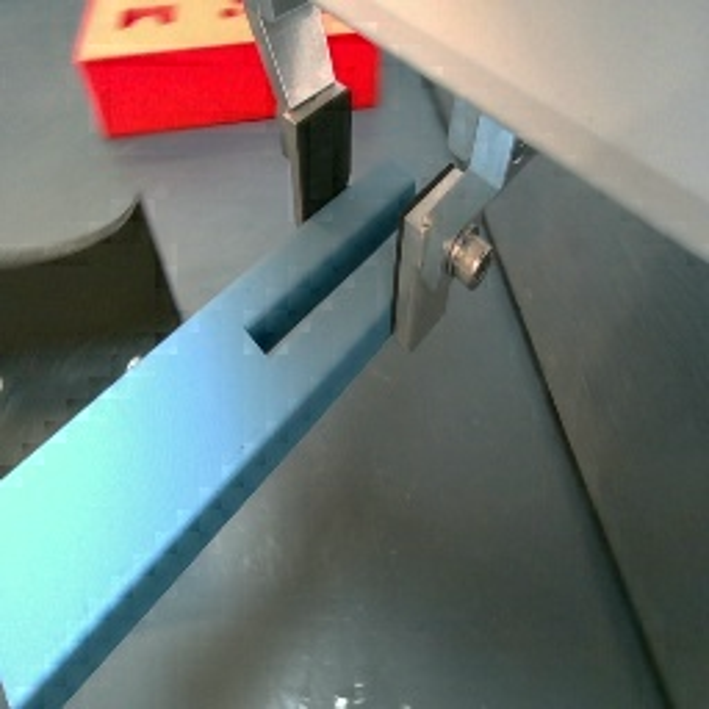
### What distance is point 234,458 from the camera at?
11.3 centimeters.

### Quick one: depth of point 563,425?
23.2 centimeters.

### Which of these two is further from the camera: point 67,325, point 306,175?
Point 67,325.

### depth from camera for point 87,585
9.7 centimeters.

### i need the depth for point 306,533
21.3 centimeters.

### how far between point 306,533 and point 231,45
27.7 centimeters.

